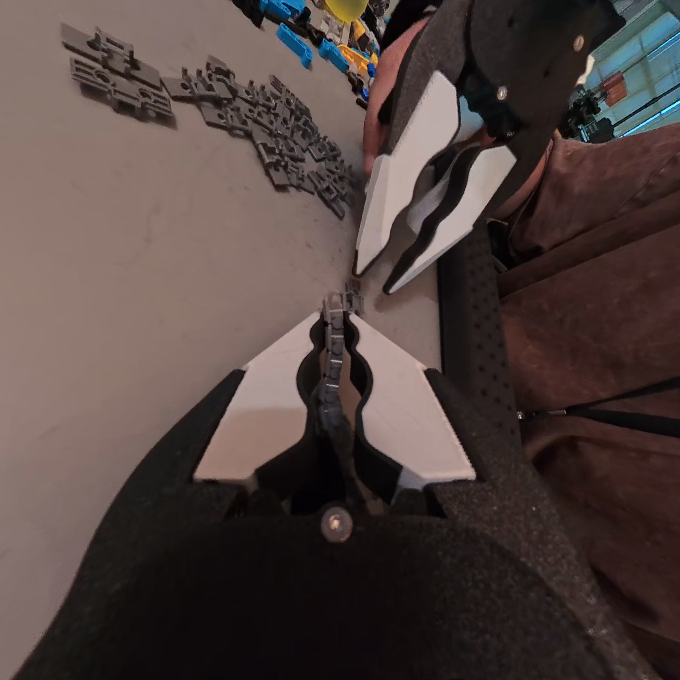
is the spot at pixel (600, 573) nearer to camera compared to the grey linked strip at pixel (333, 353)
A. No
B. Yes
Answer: A
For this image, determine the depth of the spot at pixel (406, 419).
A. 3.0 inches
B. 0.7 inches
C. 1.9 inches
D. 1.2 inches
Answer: A
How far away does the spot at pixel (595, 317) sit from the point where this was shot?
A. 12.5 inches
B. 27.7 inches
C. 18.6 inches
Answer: A
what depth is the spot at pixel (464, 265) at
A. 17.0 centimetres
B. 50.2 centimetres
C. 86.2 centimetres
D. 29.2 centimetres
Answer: D
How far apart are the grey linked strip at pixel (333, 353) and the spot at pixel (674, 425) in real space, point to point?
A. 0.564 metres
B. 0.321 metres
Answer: B
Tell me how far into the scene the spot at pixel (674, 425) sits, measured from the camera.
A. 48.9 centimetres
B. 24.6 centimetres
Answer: B
